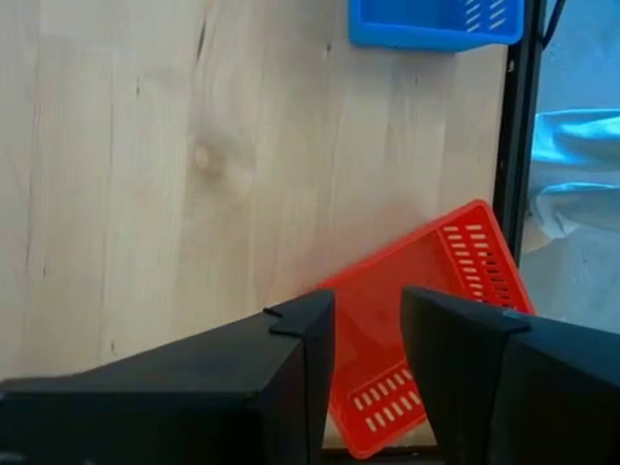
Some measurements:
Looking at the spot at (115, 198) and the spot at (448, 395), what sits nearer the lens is the spot at (448, 395).
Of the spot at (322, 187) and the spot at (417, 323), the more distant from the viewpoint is the spot at (322, 187).
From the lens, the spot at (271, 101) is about 11.8 inches away.
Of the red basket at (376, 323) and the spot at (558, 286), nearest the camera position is the red basket at (376, 323).
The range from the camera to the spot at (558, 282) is 47.9 inches.
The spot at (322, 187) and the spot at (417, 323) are 9.0 inches apart.
